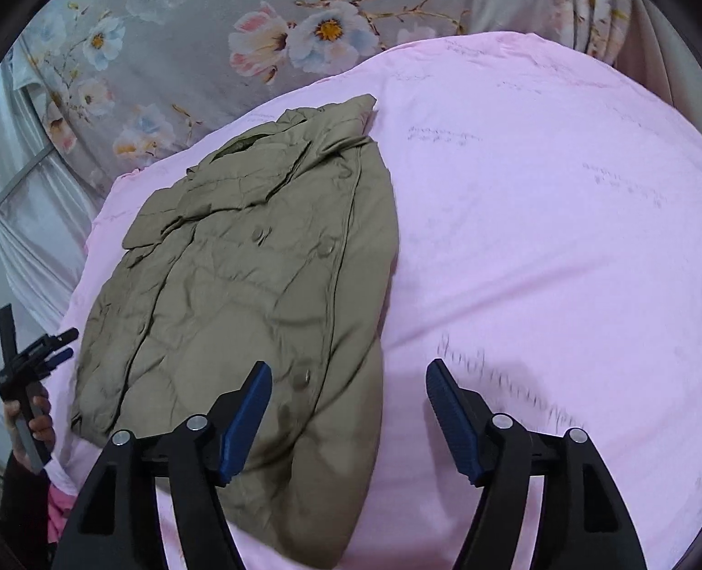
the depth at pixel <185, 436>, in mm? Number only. 61
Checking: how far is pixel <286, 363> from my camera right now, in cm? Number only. 15.0
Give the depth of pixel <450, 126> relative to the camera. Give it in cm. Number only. 29.5
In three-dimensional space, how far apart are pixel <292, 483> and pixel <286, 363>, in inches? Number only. 2.6
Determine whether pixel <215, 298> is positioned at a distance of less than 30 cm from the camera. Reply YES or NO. YES
